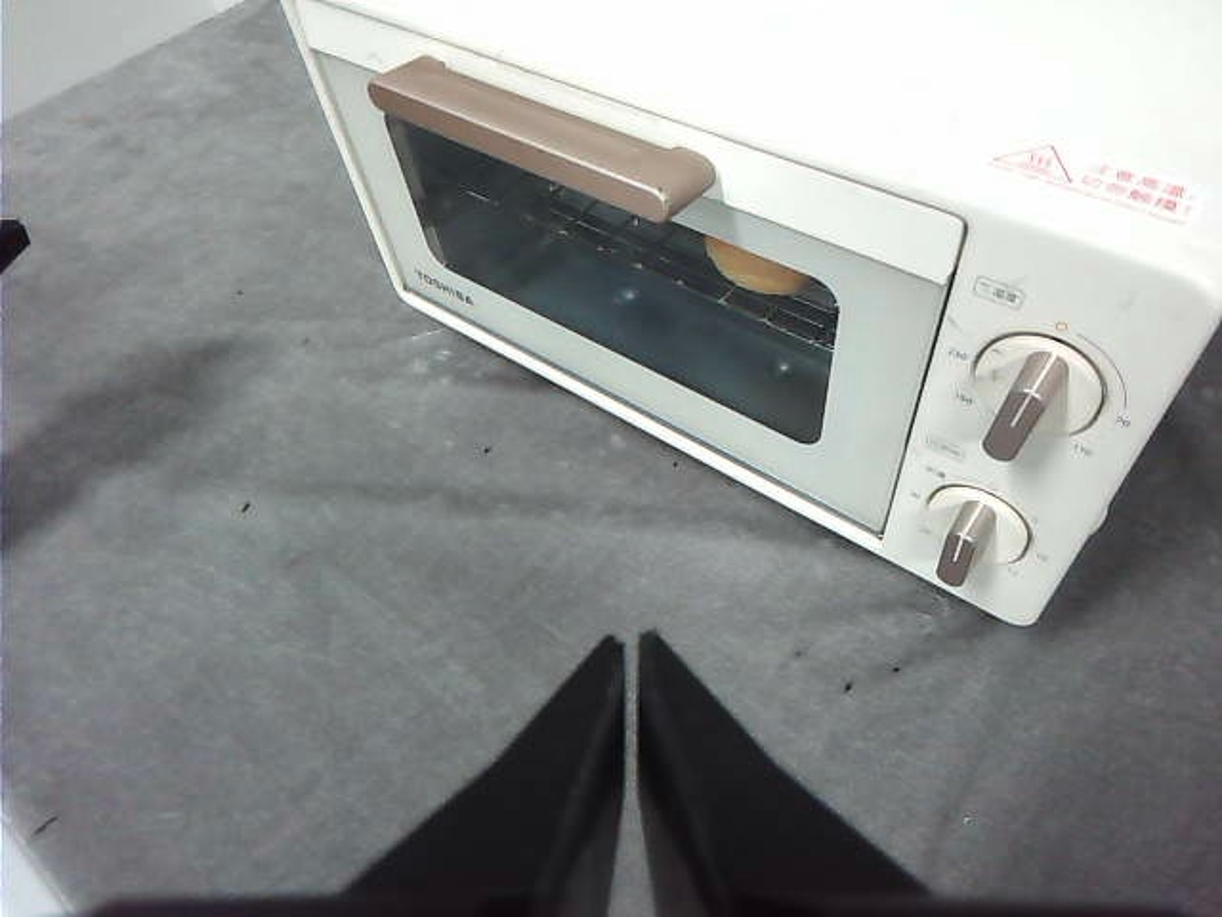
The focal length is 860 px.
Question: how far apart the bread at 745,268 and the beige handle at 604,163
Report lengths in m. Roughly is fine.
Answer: 0.08 meters

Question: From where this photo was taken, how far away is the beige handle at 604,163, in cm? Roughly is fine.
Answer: 27 centimeters

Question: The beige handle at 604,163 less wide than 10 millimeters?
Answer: No

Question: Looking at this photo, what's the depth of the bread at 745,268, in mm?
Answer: 327 millimeters

